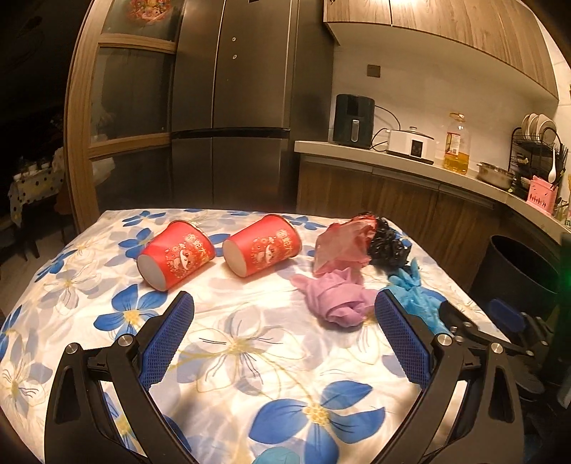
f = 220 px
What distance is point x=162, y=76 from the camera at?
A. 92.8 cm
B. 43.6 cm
A
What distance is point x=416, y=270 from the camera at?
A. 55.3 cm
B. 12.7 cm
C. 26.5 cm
C
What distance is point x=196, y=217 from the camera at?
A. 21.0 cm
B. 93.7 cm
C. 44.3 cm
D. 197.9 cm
C
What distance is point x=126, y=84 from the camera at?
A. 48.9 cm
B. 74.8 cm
B
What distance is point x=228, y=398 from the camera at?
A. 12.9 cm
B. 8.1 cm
A
